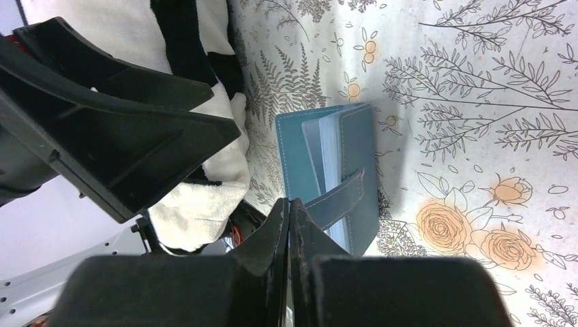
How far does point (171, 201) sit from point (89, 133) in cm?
16.3

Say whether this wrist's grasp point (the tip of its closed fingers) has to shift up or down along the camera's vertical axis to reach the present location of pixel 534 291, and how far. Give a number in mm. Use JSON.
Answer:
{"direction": "down", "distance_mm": 58}

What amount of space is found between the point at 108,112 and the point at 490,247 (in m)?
0.24

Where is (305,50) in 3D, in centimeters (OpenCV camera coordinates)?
(1.3, -11.1, 28.0)

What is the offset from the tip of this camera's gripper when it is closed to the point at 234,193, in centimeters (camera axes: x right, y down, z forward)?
(-5.7, 0.8, 14.4)

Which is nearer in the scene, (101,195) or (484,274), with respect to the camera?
(484,274)

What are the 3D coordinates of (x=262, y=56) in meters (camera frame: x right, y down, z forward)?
(-0.034, -0.127, 0.338)

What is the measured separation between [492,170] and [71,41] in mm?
293

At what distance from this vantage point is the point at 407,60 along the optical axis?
204mm

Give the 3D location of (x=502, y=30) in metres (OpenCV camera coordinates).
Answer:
(0.114, -0.074, 0.158)

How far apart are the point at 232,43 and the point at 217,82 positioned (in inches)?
4.36

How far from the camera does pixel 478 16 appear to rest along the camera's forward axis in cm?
16.5

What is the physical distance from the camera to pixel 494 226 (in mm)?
187

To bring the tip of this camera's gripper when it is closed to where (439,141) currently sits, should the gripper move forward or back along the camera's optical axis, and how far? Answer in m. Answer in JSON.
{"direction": "forward", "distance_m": 0.052}

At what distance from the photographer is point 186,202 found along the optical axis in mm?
295

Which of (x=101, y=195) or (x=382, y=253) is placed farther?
(x=382, y=253)

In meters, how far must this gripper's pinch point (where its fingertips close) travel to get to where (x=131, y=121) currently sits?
0.09

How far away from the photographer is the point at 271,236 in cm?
9.3

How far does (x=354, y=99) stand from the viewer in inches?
9.82

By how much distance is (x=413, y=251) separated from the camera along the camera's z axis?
0.24 m

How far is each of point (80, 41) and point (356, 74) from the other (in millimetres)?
205

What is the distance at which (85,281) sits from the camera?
1.24 inches

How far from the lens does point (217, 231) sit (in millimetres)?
305

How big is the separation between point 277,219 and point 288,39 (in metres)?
0.24

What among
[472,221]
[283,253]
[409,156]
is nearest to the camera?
[283,253]

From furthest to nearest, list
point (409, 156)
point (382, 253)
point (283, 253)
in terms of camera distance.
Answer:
1. point (382, 253)
2. point (409, 156)
3. point (283, 253)
